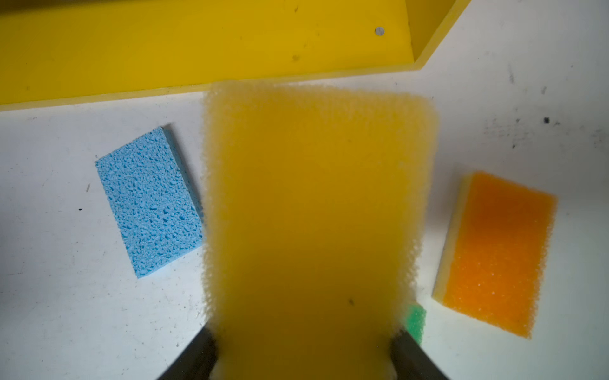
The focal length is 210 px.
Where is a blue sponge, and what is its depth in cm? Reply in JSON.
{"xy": [155, 207], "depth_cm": 20.6}
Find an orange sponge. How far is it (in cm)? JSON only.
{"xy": [493, 256], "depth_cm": 17.9}
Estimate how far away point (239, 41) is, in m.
0.225
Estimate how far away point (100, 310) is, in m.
0.210
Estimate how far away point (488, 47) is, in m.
0.223
